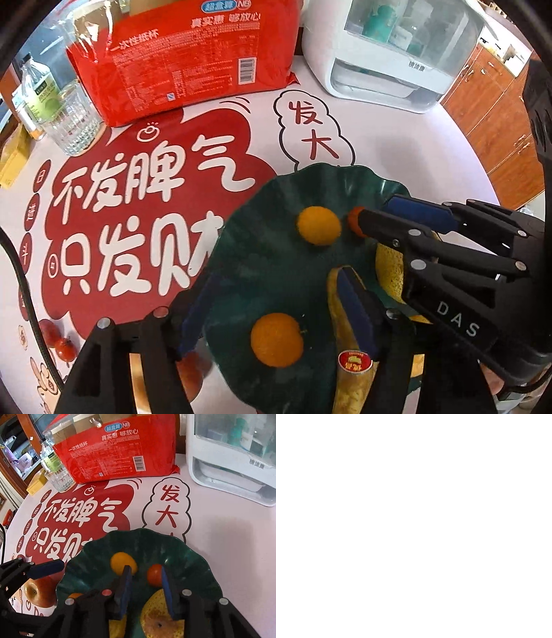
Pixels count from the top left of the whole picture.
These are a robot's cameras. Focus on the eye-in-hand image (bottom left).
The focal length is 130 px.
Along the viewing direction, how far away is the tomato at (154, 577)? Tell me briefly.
It's roughly 14.2 cm from the lens.

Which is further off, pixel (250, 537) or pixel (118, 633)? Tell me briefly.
Pixel (250, 537) is further away.

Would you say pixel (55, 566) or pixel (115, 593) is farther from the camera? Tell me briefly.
It would be pixel (55, 566).

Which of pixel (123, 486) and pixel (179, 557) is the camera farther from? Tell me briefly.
I think pixel (123, 486).

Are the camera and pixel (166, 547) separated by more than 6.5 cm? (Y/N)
Y.

